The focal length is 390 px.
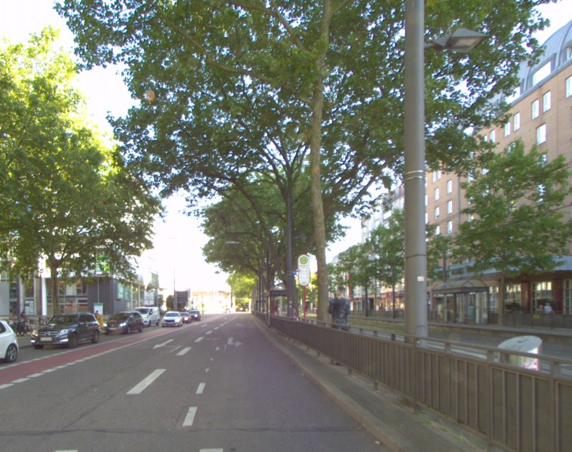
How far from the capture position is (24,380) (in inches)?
322

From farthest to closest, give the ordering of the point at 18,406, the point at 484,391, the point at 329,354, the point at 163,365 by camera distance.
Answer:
the point at 163,365
the point at 329,354
the point at 18,406
the point at 484,391

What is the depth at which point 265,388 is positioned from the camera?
759 centimetres

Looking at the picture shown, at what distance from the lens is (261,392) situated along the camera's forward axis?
284 inches

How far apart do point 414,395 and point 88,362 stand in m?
10.5

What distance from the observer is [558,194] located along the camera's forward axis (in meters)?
25.0

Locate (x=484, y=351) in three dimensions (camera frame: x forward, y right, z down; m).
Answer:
(15.33, 7.28, 4.77)

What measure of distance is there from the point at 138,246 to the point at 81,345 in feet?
47.0

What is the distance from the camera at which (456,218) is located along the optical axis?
57.7 m

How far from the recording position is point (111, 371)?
9.71 metres

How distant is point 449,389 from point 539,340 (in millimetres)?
17961

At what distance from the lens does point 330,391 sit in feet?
22.1

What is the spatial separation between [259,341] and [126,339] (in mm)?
8699

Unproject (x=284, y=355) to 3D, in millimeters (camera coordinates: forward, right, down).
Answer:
(11672, -70, 3991)

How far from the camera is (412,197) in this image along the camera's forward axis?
217 inches

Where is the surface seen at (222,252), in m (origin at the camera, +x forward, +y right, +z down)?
(47.59, -8.06, 3.25)

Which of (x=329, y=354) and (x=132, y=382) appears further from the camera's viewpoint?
(x=329, y=354)

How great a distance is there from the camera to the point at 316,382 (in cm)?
764

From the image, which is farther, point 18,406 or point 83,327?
point 83,327

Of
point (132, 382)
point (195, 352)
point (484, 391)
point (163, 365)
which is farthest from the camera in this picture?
point (195, 352)

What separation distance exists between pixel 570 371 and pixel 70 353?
16.5 meters

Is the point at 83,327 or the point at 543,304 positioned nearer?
the point at 83,327

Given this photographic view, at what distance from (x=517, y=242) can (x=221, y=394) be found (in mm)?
24086
